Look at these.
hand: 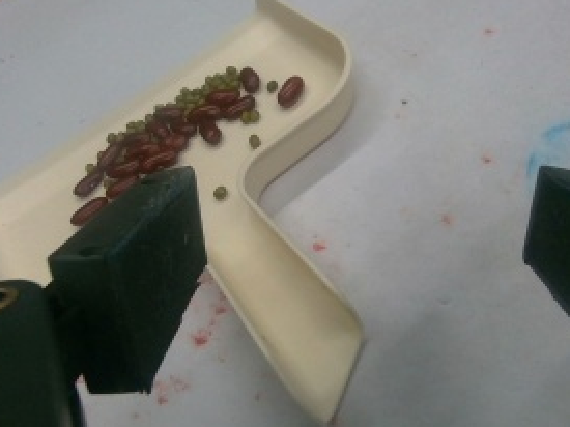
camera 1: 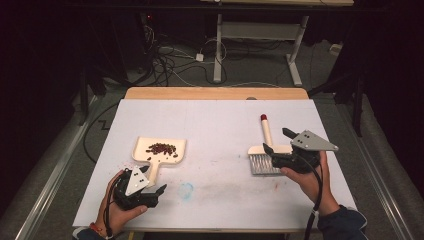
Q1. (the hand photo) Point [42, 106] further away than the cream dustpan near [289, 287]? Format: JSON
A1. {"estimate": true}

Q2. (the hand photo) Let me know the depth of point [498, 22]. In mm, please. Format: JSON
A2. {"estimate_mm": 193}

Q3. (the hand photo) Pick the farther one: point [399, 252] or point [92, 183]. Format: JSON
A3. {"estimate": "point [92, 183]"}

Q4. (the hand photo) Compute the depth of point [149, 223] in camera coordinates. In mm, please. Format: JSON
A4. {"estimate_mm": 83}

